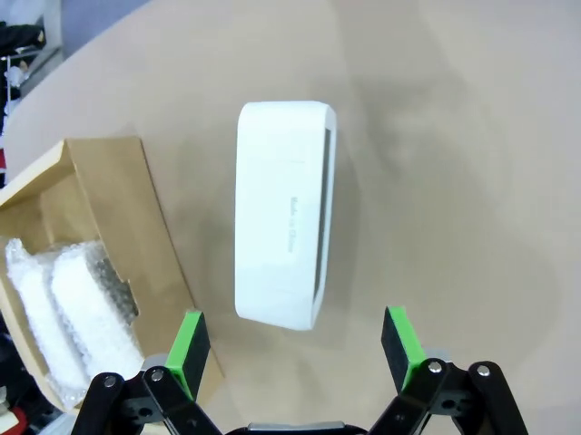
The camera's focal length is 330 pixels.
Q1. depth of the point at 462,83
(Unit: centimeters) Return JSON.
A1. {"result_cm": 20.0}

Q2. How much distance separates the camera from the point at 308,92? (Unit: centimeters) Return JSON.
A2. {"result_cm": 22.7}

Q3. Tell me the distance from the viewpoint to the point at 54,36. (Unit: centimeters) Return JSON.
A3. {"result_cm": 131.9}

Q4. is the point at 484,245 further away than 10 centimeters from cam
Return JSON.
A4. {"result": true}

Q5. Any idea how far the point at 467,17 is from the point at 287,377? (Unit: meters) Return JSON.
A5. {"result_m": 0.338}

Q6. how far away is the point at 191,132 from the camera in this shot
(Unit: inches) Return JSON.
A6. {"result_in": 10.0}

